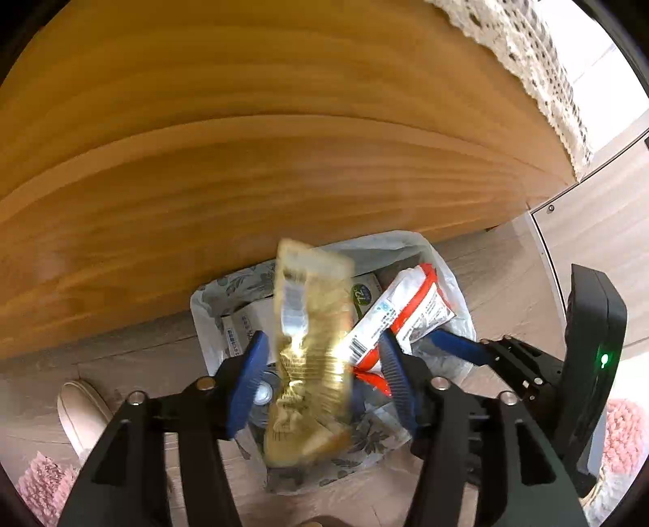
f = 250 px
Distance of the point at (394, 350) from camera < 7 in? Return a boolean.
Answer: True
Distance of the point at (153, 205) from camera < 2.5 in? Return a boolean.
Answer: False
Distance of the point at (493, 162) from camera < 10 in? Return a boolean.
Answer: True
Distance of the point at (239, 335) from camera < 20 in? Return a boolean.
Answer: True
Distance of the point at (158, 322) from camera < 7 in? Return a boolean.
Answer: False
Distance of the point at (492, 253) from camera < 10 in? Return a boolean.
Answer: False
